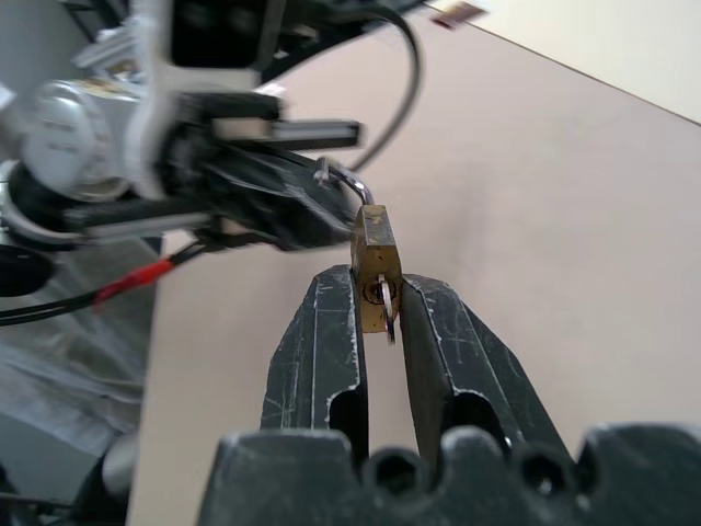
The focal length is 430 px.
Question: If I'm looking through this camera, how far away is the surface at (473, 326) (centimeters)? Format: JSON
Answer: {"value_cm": 7.2}

Question: Determine the distance from the surface at (322, 278) to the surface at (174, 91). Answer in centimeters. Format: JSON
Answer: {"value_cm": 12.7}

Question: Does the camera see the surface at (332, 311) at a greater distance than the surface at (299, 25)? Format: JSON
Answer: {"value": false}

Question: How far from the camera would you say the surface at (322, 278) is (centimeters)? Format: JSON
Answer: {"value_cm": 8.9}

Question: What depth would a depth sensor at the camera report for the surface at (174, 91) (centimeters)? Format: JSON
Answer: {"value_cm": 17.2}

Question: Work out how far the surface at (85, 126) is from the camera's viewpoint. Answer in centimeters. Format: JSON
Answer: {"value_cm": 23.6}

Question: From the camera, how far is the surface at (172, 25) (centimeters)? Format: JSON
Answer: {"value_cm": 15.6}

Question: Between the surface at (85, 126) and the surface at (299, 25), what's the distance (centimeters)? Format: JSON
Answer: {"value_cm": 13.8}

